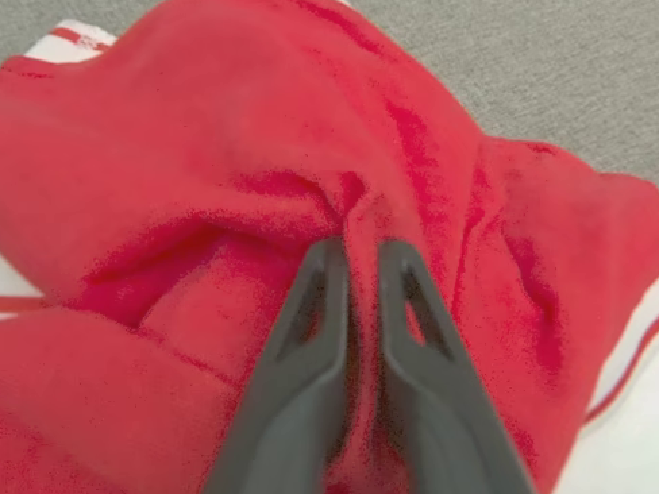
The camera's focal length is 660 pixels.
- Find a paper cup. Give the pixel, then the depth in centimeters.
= Can't see any paper cup.
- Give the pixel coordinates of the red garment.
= (169, 112)
